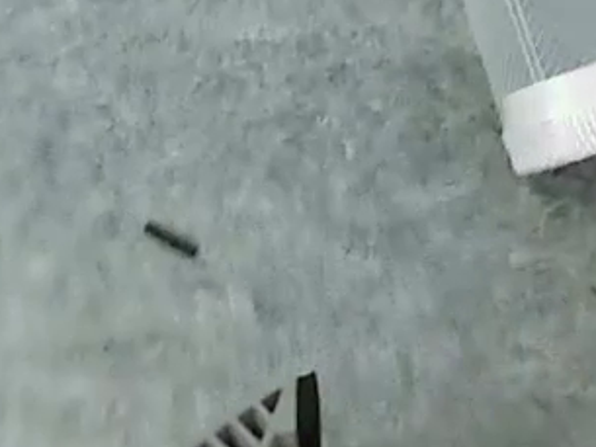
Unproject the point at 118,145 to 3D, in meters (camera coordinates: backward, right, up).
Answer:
(-0.202, -0.040, 0.017)

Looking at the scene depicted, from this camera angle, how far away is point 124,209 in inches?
7.98

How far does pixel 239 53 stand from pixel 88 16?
33 millimetres

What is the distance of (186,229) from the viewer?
20.3 centimetres

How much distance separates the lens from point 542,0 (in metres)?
0.202

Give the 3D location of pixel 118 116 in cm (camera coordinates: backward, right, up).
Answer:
(-20.1, -4.0, 2.4)

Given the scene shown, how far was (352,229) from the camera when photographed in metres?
0.204

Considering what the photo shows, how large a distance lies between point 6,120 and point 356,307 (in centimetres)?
8.9

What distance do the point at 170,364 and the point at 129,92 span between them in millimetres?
62

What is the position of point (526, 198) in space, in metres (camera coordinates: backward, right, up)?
(-0.205, 0.054, 0.006)

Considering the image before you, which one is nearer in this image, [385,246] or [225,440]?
[225,440]

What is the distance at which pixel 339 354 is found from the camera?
0.207 m

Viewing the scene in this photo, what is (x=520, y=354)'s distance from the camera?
0.683 ft

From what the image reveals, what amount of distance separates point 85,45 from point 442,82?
0.080 metres

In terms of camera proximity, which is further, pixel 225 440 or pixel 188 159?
pixel 188 159

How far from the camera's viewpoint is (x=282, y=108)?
0.202 meters

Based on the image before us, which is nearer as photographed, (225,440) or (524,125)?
(225,440)

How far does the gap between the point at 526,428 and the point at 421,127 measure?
0.077 meters

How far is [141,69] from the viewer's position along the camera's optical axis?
7.90 inches

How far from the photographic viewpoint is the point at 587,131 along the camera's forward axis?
186mm

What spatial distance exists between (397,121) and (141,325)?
0.075 m
